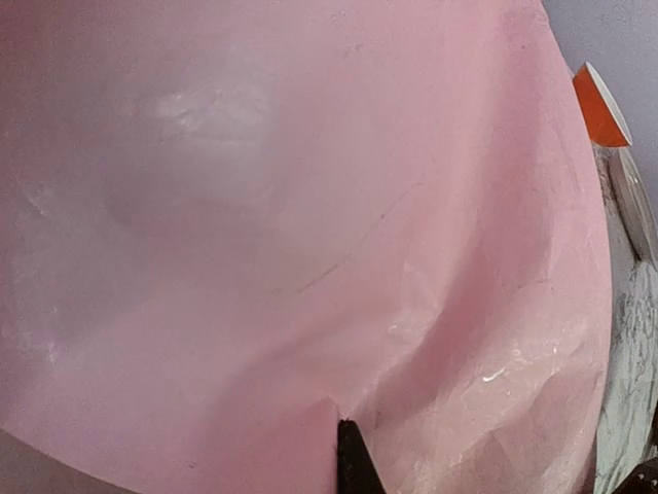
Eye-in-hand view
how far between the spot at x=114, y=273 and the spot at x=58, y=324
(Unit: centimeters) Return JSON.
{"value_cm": 2.3}
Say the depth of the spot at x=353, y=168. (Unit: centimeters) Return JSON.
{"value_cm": 14.2}
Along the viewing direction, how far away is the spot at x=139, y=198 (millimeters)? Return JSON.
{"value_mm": 98}
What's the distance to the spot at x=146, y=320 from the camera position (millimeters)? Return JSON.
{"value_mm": 89}
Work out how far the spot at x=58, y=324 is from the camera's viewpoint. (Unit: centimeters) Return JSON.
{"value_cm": 7.5}
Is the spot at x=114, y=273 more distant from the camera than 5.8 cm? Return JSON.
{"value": true}
